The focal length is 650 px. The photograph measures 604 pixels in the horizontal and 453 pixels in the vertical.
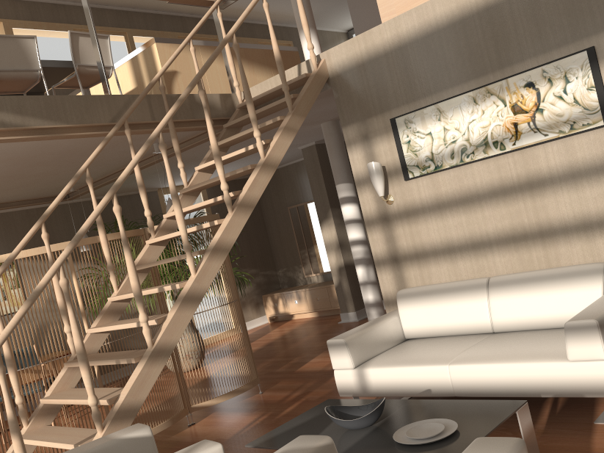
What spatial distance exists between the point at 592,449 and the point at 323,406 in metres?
1.44

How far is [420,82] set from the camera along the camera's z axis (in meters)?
4.81

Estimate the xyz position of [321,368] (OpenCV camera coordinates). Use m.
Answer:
(0.19, 1.35, 6.20)

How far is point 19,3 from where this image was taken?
27.6 feet

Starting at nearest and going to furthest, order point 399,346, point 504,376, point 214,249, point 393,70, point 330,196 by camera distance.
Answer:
point 504,376 → point 214,249 → point 399,346 → point 393,70 → point 330,196

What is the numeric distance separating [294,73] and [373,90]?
838mm

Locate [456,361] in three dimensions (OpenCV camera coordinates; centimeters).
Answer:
(89, 78, 374)

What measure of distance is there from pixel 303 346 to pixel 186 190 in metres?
3.09

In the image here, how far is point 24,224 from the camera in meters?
7.93

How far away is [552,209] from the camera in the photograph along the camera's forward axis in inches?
169

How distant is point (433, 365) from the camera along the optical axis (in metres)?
3.80

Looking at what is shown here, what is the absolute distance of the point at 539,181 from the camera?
14.2 ft

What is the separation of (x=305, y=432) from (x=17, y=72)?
13.2 ft

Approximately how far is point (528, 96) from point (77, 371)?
3494mm

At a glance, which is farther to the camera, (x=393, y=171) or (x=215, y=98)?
(x=215, y=98)

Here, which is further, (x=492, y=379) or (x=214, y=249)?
(x=214, y=249)

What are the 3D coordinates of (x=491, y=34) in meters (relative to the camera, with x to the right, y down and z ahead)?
(1.27, -1.29, 4.40)

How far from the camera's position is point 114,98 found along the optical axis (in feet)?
16.7

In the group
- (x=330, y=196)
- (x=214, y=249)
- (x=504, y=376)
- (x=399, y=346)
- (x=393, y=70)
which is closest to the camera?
(x=504, y=376)

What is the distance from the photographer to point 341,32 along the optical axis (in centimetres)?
1341

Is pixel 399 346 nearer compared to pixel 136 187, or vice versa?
pixel 399 346

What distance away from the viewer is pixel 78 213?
847 centimetres

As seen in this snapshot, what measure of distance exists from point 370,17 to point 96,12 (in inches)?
152
